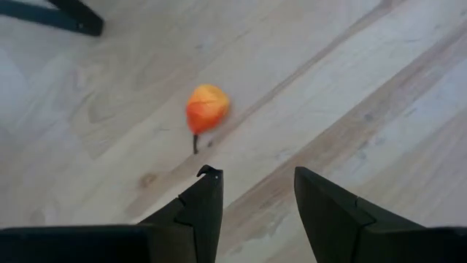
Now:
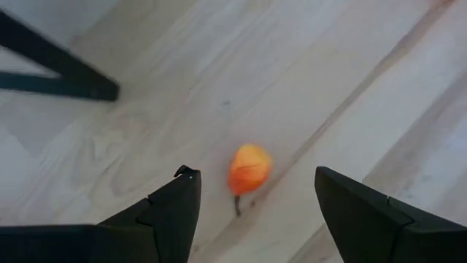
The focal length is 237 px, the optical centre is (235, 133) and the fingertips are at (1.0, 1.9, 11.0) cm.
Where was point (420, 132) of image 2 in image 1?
[384, 96]
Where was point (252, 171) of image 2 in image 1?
[206, 107]
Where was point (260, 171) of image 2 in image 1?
[214, 108]
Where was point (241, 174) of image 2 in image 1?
[195, 110]
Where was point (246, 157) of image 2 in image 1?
[202, 93]
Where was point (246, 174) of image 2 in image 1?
[200, 110]
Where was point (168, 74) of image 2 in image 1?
[150, 14]
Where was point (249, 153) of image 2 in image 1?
[205, 91]
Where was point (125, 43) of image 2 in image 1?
out of view
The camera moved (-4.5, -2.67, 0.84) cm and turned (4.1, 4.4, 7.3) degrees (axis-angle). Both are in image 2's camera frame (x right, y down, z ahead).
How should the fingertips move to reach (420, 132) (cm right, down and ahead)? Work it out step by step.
Match in image 1: (384, 96)
Lens distortion: small
With the camera's turn undone = (384, 96) rotated by (-4.1, -4.4, -7.3) degrees = (354, 98)
Shift in x = 354 - 420 = -66 px
Pixels from centre = 354 - 235 = 119 px
Depth = (focal length · move right - pixels from centre · move ahead) / shift = (237 · (-4.5) - 119 · 0.84) / (-66) = (-1066.5 - 99.96) / (-66) = -1166.46 / (-66) = 17.7 cm
Right of the camera ≈ 14.0 cm
Down from the camera ≈ -0.1 cm
Offset = (right, down, depth) - fingertips = (14.0, -0.1, 17.7) - (1.0, 1.9, 11.0) = (13.0, -2.0, 6.7) cm
Between the fingers? no
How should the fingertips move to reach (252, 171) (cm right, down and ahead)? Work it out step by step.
Match in image 1: (206, 107)
Lens distortion: small
With the camera's turn undone = (206, 107) rotated by (-4.1, -4.4, -7.3) degrees = (186, 129)
Shift in x = 186 - 252 = -66 px
Pixels from centre = 186 - 235 = -49 px
Depth = (focal length · move right - pixels from centre · move ahead) / shift = (237 · (-4.5) - (-49) · 0.84) / (-66) = (-1066.5 - (-41.16)) / (-66) = -1025.34 / (-66) = 15.5 cm
Right of the camera = (x - centre x) · depth / focal length = (252 - 235) · 15.5 / 237 = 1.1 cm
Down from the camera = (y - centre y) · depth / focal length = (171 - 133) · 15.5 / 237 = 2.5 cm
Offset = (right, down, depth) - fingertips = (1.1, 2.5, 15.5) - (1.0, 1.9, 11.0) = (0.1, 0.6, 4.5) cm
Between the fingers? no
